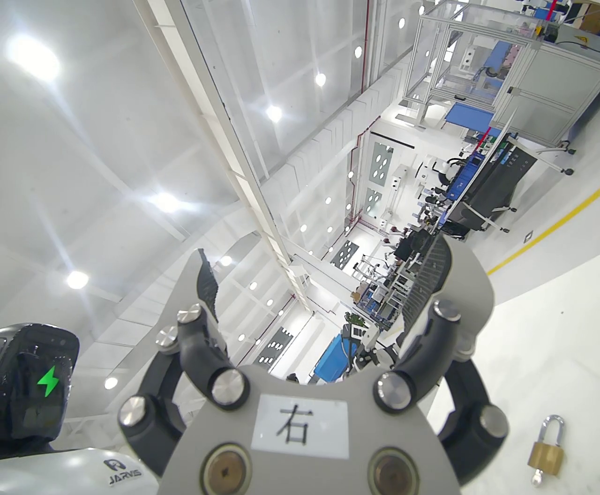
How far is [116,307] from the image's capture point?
3.180 metres

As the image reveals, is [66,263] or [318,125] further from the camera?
[318,125]

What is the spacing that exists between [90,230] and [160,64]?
215.2cm

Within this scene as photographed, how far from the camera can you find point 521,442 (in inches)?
11.53

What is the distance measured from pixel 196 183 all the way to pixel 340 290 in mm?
3946

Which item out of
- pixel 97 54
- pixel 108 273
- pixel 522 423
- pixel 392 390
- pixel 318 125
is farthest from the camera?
pixel 318 125

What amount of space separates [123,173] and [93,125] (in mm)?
596

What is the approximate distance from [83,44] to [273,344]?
746.4 centimetres

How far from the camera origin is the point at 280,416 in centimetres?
6.4

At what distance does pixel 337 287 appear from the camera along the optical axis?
18.107 feet

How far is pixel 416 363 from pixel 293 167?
4578mm

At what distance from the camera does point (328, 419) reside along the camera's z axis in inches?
2.51

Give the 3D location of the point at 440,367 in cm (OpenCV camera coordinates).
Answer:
(4.7, 4.7, 7.6)

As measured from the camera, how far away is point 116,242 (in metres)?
2.929

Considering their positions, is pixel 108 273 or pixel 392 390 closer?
pixel 392 390

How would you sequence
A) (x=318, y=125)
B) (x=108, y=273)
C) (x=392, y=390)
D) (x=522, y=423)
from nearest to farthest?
(x=392, y=390) < (x=522, y=423) < (x=108, y=273) < (x=318, y=125)

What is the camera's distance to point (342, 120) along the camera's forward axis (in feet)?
15.672

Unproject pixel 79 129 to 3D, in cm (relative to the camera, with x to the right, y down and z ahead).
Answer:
(-232.3, -106.3, 206.4)

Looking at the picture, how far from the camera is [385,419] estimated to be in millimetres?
65

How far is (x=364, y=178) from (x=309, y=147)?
11.205 ft

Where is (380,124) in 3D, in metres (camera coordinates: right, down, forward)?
(2.117, -3.113, 6.331)

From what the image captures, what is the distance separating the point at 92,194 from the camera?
8.029ft
